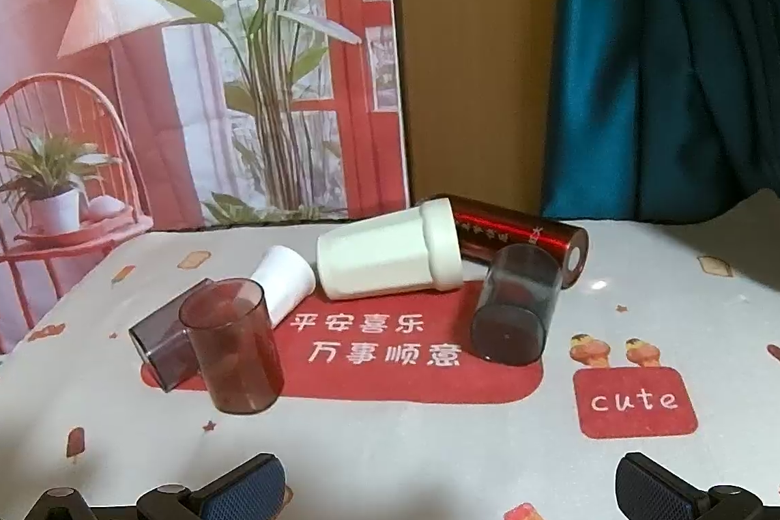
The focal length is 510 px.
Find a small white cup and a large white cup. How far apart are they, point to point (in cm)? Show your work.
Small white cup: pixel (286, 277), depth ≈ 46.0 cm
Large white cup: pixel (407, 250), depth ≈ 45.9 cm
Difference across the image ≈ 11.7 cm
Depth difference = 46.0 − 45.9 = 0.1 cm
Straight-line distance = √(difference across the image² + depth difference²) = √(11.7² + 0.1²) = 11.7 cm
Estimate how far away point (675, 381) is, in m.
0.388
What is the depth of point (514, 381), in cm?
40.2
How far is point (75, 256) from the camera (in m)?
0.832
